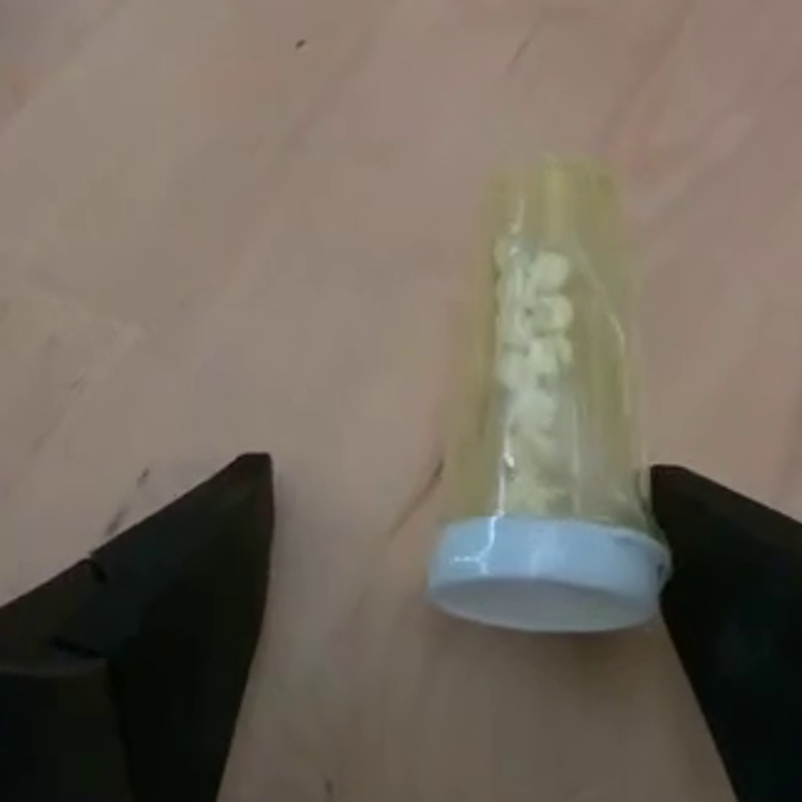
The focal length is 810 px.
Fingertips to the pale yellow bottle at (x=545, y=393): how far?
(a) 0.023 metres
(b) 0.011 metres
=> a
